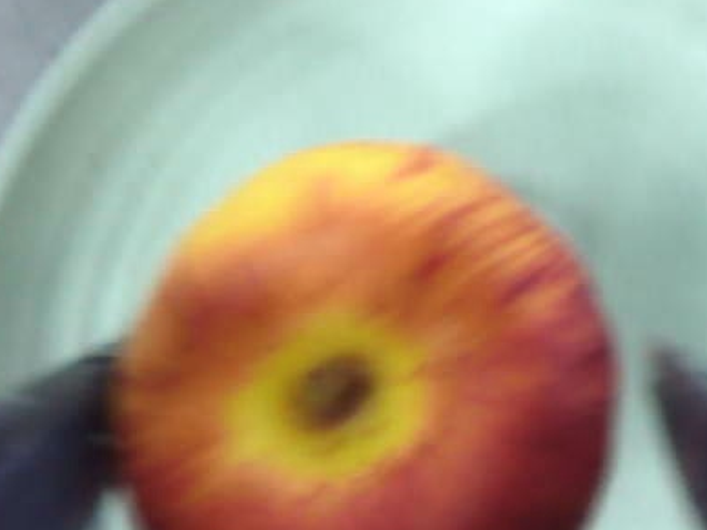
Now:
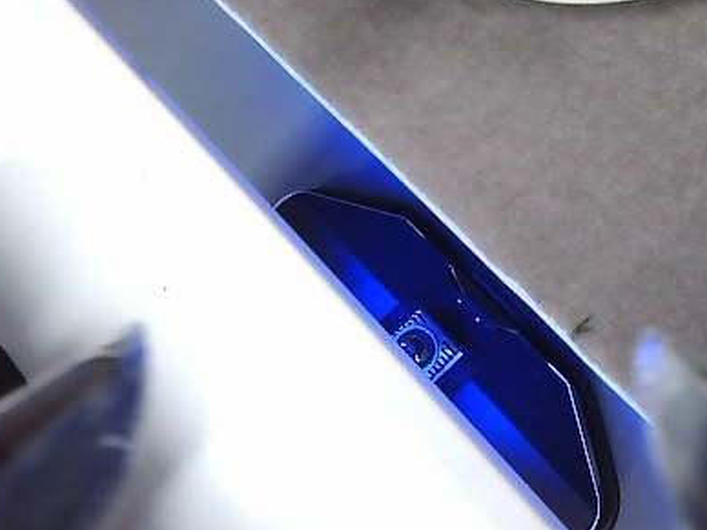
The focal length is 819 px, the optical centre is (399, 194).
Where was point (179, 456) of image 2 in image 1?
out of view
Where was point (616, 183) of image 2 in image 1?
out of view
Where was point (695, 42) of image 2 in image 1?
out of view
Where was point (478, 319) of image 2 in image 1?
out of view
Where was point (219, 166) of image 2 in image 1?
out of view
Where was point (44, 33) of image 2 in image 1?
out of view
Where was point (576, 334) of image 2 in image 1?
out of view
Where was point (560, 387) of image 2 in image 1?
out of view
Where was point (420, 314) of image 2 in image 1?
out of view
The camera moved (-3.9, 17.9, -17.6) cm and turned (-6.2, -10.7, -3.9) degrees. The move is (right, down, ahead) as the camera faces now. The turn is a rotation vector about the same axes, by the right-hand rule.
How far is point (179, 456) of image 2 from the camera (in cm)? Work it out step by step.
In image 1: out of view, so can't triangulate
Estimated depth: about 34.1 cm
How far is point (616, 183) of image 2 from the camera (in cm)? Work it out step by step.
In image 1: out of view, so can't triangulate
Estimated depth: about 31.4 cm
